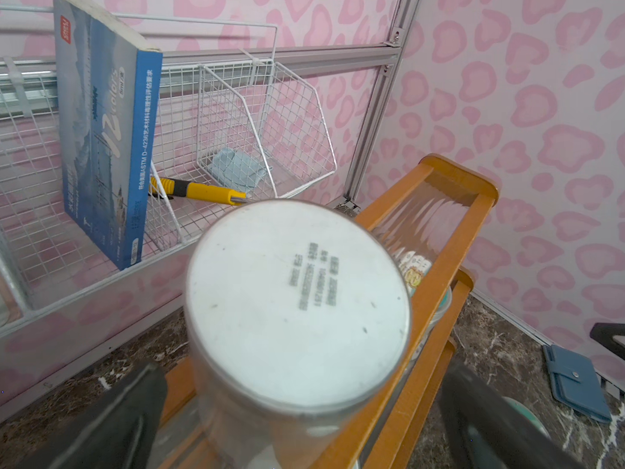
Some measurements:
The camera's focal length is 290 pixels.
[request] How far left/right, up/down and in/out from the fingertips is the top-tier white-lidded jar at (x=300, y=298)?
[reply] Head 0.0 centimetres left, 2.1 centimetres up and 1.1 centimetres forward.
